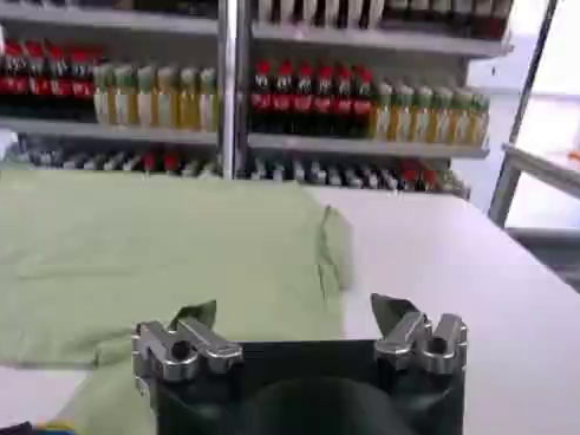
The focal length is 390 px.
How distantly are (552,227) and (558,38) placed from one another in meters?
1.076

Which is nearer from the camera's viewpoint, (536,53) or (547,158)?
(547,158)

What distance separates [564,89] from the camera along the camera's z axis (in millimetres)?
2009

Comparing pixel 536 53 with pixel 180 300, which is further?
pixel 536 53

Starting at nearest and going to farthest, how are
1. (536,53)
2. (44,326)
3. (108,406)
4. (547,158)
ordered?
(108,406) → (44,326) → (547,158) → (536,53)

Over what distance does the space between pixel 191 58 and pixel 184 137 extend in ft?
1.348

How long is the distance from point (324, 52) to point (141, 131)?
31.03 inches

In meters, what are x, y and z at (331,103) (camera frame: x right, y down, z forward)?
(0.145, -0.401, 1.390)

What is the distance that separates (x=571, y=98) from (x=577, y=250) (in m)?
0.963

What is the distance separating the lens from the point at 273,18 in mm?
1333

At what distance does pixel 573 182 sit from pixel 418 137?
54.1cm

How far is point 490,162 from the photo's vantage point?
2024 millimetres

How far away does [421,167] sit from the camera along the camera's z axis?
5.237 ft

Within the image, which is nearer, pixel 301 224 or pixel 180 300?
pixel 180 300

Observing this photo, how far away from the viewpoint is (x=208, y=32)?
1290mm

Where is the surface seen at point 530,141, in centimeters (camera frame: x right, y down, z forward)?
(130.4, -41.1, 211.8)

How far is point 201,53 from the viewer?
1577 millimetres

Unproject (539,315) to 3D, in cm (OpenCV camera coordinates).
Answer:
(25.8, 10.1, 40.1)

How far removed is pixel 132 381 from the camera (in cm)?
28.0

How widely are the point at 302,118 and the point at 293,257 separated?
102.8 cm

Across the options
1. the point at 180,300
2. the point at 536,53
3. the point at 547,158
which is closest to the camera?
the point at 180,300

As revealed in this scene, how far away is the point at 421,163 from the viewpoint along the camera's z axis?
1.631 m

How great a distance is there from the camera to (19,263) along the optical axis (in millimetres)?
416
